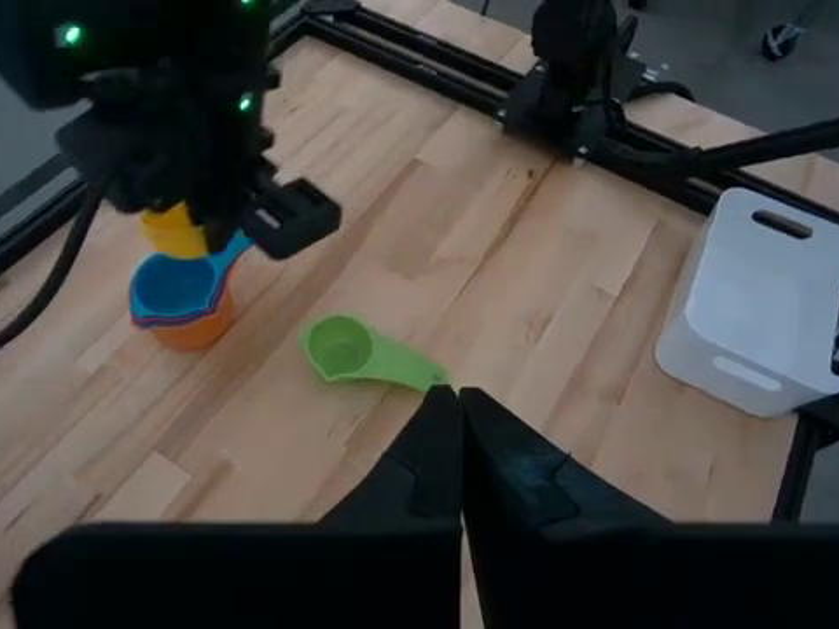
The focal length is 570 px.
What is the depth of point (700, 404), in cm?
52.8
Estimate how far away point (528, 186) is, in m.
0.654
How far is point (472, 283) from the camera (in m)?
0.581
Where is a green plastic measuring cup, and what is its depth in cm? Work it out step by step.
Position in the image: (352, 355)
Edge pixels: (303, 344), (428, 358)
Size in pixels = √((428 − 303)² + (358 − 344)²) = 126 px
True size ≈ 11.2 cm
Distance = focal length × true size / size in pixels = 570 × 11.2 / 126 = 50.7 cm
